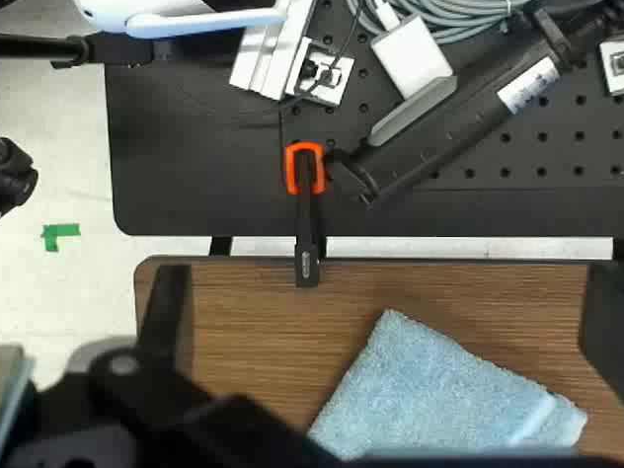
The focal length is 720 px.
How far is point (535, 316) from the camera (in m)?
0.565
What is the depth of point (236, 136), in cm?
57.2
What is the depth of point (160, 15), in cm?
43.8
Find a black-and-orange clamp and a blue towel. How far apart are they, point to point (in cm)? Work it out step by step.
Black-and-orange clamp: pixel (303, 154), depth ≈ 55.2 cm
Blue towel: pixel (426, 399), depth ≈ 57.5 cm
Gap across the image ≈ 21.6 cm
Depth gap = 57.5 − 55.2 = 2.3 cm
Straight-line distance = √(gap across the image² + depth gap²) = √(21.6² + 2.3²) = 21.7 cm
